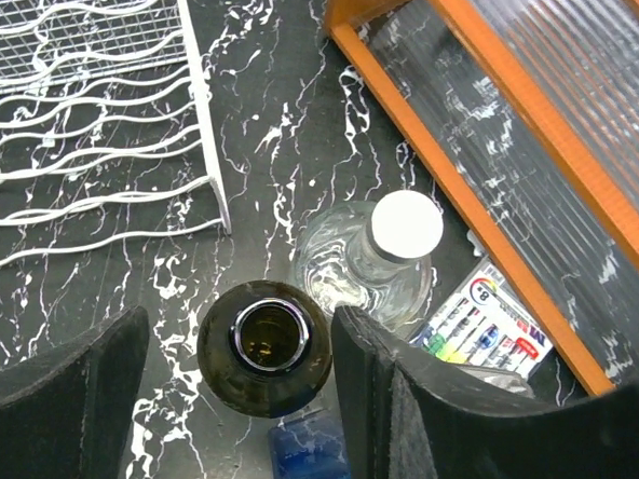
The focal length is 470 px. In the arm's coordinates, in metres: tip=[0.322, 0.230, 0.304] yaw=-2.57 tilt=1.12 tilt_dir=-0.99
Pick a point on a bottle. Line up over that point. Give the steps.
Bottle: at (262, 333)
Spot straight below the gripper: (250, 336)
Offset right in the picture ≈ 0.005 m
Offset up in the picture ≈ 0.002 m
Picture right, in the arm's axes = (cos(yaw), sin(yaw)) = (cos(-2.57), sin(-2.57)) = (-0.841, -0.541)
Picture up, in the arm's axes = (-sin(yaw), cos(yaw)) = (0.541, -0.841)
Move = offset right × picture right + offset up × picture up = 0.005 × (-0.841, -0.541) + 0.002 × (0.541, -0.841) = (-0.003, -0.004) m
New position = tip + move = (0.322, 0.230) + (-0.003, -0.004) = (0.319, 0.226) m
Length of the move = √((-0.003)² + (-0.004)²) = 0.005 m
Lined up before moving (within 0.02 m)? 0.005 < 0.02, so yes
